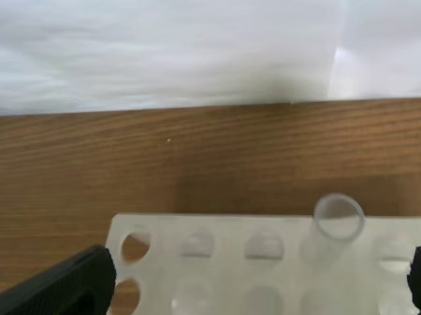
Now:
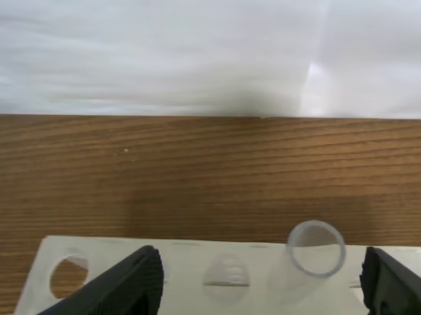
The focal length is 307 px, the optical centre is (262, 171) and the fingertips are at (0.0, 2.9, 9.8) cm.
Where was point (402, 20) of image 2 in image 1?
out of view
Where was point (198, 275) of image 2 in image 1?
[240, 246]
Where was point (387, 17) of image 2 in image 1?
out of view
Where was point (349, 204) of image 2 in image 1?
[379, 183]
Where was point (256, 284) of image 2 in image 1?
[290, 253]
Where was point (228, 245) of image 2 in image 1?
[265, 220]
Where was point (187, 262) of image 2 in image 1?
[230, 235]
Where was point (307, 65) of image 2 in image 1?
[333, 51]
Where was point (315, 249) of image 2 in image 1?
[341, 221]
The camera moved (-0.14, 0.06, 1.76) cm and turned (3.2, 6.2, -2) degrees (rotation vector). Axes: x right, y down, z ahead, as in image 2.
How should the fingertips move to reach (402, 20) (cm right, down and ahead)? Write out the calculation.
Match in image 1: out of view, so can't triangulate
Depth ~ 20.1 cm
Right of the camera ~ 9.3 cm
Down from the camera ~ -10.1 cm
Offset = (right, down, depth) - fingertips = (9.3, -10.1, 20.1) - (0.0, 2.9, 9.8) = (9.3, -13.0, 10.3) cm
Would closing now pinch that exact spot? no
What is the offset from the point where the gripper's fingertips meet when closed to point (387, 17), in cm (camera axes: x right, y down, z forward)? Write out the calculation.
Match in image 1: out of view, so can't triangulate
Depth ~ 20.0 cm
Right of the camera ~ 8.3 cm
Down from the camera ~ -10.2 cm
Offset = (right, down, depth) - fingertips = (8.3, -10.2, 20.0) - (0.0, 2.9, 9.8) = (8.3, -13.1, 10.2) cm
Would closing now pinch that exact spot? no
